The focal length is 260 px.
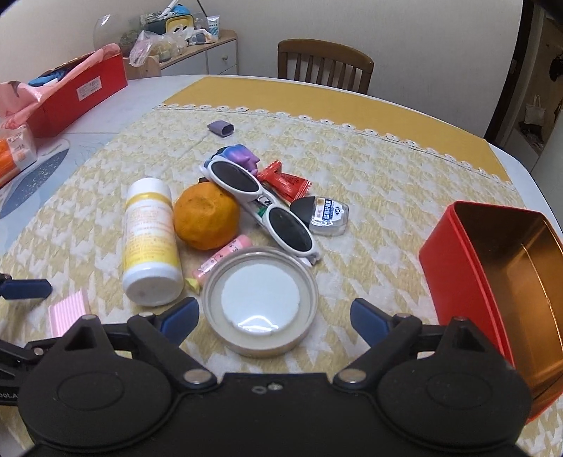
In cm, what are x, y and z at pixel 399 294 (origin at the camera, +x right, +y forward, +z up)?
(10.1, 19.5, -4.5)

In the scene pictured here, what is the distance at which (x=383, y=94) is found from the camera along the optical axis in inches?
39.19

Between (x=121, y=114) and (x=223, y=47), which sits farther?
(x=223, y=47)

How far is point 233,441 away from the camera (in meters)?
0.038

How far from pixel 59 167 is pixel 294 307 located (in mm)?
437

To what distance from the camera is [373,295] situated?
0.195 metres

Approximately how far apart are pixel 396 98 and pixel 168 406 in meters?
1.302

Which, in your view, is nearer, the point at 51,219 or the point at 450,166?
the point at 51,219

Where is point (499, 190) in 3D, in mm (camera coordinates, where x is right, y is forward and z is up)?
(358, 301, 79)

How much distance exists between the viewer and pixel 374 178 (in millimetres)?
288

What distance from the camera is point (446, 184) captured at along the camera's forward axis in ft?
0.969

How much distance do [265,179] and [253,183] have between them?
0.128 ft

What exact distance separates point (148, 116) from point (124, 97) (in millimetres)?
216

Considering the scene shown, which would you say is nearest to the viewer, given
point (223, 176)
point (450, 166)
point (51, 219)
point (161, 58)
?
point (223, 176)

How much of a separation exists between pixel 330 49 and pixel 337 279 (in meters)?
1.052

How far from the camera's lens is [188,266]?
0.207 m

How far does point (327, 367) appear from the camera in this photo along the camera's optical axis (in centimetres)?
16.0

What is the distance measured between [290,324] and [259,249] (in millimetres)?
60

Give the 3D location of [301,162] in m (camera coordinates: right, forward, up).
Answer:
(0.029, 0.300, 0.091)

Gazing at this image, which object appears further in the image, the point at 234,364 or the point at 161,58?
the point at 161,58

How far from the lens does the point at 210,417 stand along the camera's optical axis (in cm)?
4.3

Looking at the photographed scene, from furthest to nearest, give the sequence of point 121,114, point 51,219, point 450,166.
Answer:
point 121,114, point 450,166, point 51,219

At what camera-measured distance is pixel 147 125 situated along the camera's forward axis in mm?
369
